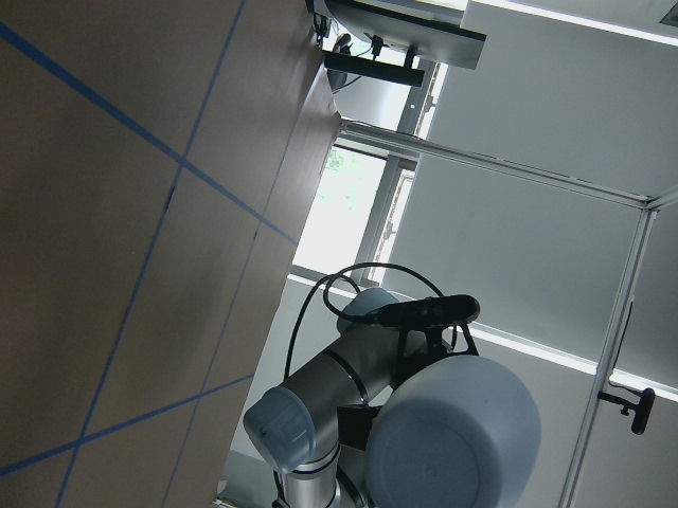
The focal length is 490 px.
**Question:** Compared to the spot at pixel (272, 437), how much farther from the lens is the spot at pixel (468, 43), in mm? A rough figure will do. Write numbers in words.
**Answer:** Four hundred eighty-eight millimetres.

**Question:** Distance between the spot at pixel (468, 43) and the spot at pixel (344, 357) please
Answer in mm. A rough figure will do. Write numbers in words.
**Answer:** Seven hundred thirty-four millimetres.

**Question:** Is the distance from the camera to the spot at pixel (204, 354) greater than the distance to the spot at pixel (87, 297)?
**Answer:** Yes.

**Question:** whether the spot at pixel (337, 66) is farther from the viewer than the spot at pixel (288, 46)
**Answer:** Yes.

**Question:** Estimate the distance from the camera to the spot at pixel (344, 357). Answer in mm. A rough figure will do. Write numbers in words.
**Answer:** Five hundred twenty-nine millimetres.

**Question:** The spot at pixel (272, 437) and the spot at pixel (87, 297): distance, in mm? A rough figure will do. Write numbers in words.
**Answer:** Two hundred seventy-one millimetres.

